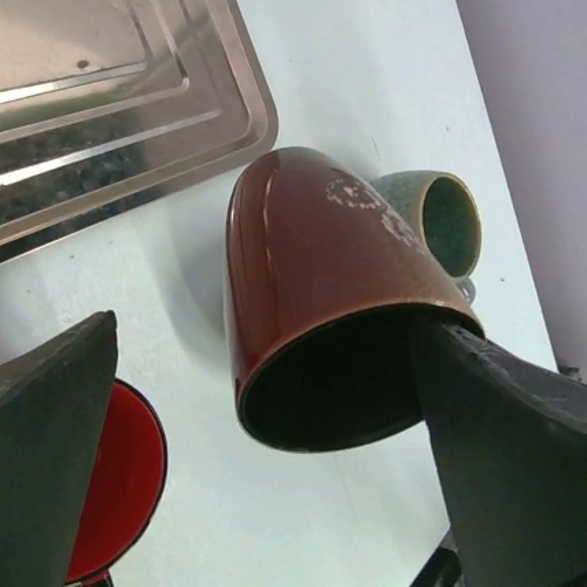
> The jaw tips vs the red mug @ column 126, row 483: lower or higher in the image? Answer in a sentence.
The jaw tips are higher in the image.
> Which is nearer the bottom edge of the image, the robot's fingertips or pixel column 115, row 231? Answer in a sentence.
The robot's fingertips are nearer the bottom of the image than pixel column 115, row 231.
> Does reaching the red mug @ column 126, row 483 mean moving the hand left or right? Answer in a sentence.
The red mug @ column 126, row 483 is positioned to the gripper's left.
